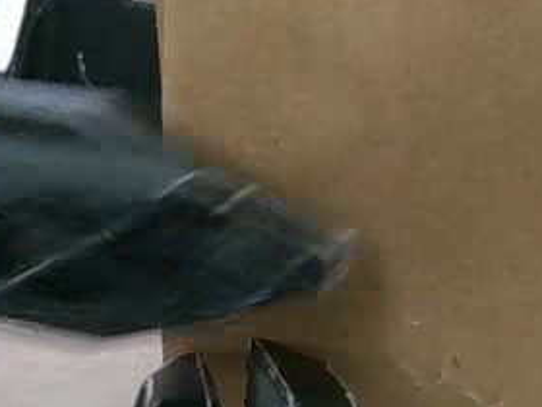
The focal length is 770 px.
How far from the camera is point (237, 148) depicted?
0.087 metres

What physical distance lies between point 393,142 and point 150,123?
29 millimetres

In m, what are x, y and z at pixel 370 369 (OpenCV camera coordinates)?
(0.012, 0.021, 0.095)

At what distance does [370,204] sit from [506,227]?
15mm

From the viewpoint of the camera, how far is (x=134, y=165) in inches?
3.38

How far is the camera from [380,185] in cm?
8.8

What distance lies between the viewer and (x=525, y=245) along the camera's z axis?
0.292ft

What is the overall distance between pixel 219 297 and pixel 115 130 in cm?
2.3

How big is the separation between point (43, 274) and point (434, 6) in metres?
0.050

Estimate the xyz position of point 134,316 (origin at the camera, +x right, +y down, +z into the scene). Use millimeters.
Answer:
(-16, 14, 90)

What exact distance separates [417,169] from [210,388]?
33 mm

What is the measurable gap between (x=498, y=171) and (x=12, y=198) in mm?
52

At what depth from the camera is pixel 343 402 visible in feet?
0.273

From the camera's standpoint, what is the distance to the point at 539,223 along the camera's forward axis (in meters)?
0.088

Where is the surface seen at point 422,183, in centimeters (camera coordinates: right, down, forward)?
(1.6, -0.2, 8.8)

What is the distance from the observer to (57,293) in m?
0.086

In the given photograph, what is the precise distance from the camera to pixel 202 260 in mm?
89

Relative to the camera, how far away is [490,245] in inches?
3.52
